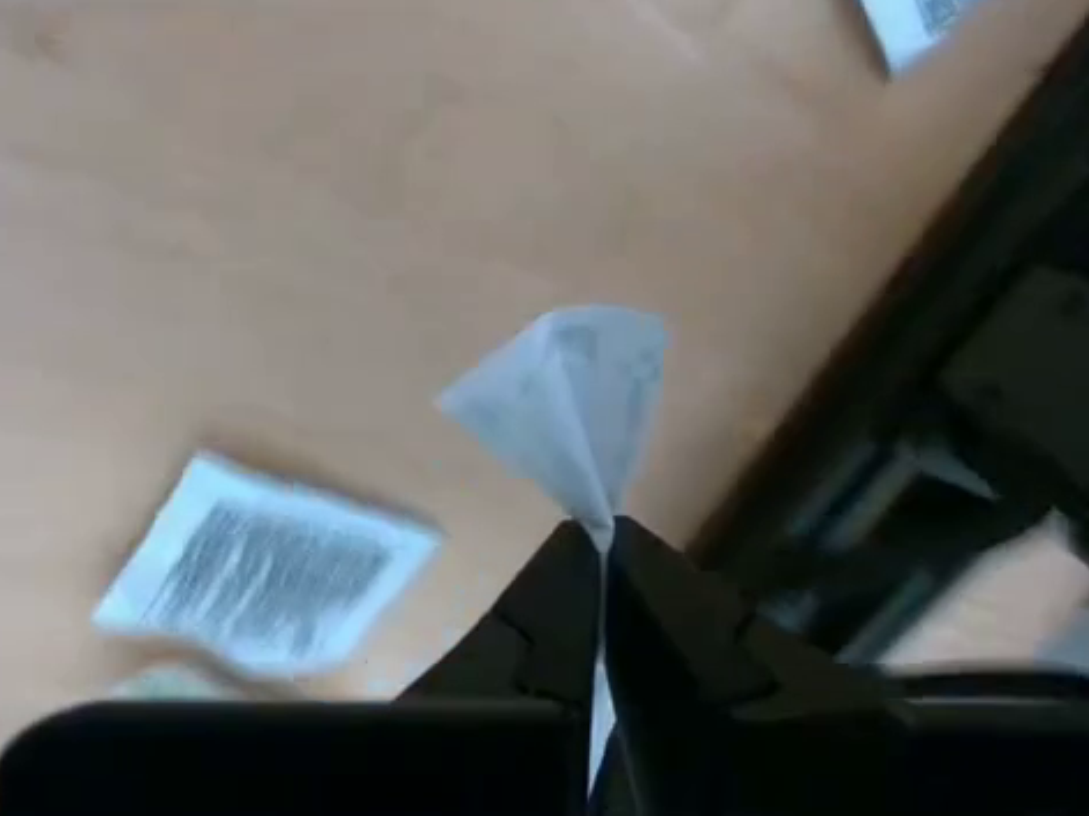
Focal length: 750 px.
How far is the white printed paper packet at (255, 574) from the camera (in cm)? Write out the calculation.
Physical size ~ 6.0 cm
Edges: (145, 538), (378, 614)
Apparent size = sqrt((378 - 145)**2 + (614 - 538)**2) = 245 px
Distance from the camera = focal length * physical size / apparent size = 750 * 6.0 / 245 = 18.4 cm
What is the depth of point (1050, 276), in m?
0.13
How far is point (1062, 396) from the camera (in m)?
0.12
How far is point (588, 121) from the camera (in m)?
0.13
